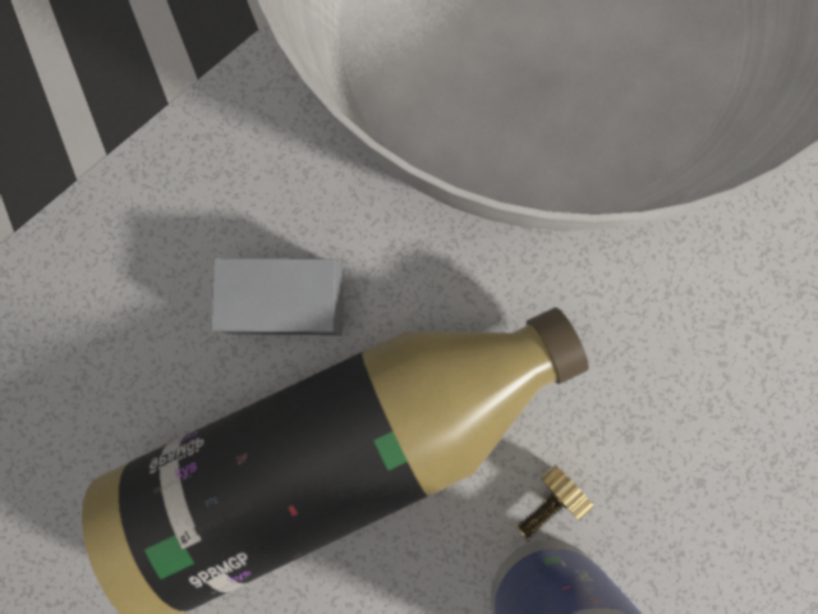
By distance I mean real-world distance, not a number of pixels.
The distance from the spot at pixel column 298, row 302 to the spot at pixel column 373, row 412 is 0.06m.
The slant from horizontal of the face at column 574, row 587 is 90°.
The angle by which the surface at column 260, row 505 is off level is 7°.
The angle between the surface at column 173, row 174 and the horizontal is 0°.
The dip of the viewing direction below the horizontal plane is 85°.
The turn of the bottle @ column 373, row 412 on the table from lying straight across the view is 25°.
